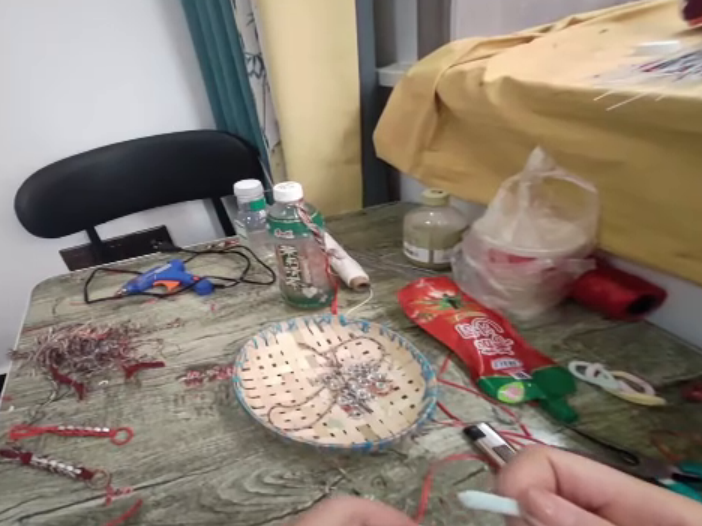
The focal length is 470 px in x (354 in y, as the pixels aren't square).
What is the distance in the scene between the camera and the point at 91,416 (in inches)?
18.81

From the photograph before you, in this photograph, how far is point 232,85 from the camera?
0.739m

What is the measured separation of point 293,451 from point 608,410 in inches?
10.84

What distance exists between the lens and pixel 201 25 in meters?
0.691

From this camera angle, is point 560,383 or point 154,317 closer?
point 560,383

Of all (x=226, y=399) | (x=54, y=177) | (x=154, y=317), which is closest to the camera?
(x=226, y=399)

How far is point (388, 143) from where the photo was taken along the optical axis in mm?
688

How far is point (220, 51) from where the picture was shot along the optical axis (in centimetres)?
69.2

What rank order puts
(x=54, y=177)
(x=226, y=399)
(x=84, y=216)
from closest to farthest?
1. (x=226, y=399)
2. (x=54, y=177)
3. (x=84, y=216)

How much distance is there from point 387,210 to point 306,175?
0.595ft

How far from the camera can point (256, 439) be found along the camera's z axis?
47.1cm

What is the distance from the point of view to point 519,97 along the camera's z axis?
526mm

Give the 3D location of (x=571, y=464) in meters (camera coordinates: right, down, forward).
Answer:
(0.068, 0.089, 0.212)

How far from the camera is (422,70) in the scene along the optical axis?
2.007 feet

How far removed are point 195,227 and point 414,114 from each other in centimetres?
64.1

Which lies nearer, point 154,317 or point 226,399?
point 226,399

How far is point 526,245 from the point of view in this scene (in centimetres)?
53.9

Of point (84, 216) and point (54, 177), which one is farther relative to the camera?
point (84, 216)

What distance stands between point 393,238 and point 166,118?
0.531 meters

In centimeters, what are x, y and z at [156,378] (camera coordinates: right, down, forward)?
(-21.6, 17.9, 52.6)

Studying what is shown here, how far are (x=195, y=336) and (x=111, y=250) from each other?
56.4 cm

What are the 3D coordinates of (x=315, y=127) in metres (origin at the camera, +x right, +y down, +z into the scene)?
(-0.048, -0.272, 0.716)

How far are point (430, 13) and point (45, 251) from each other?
0.932 meters
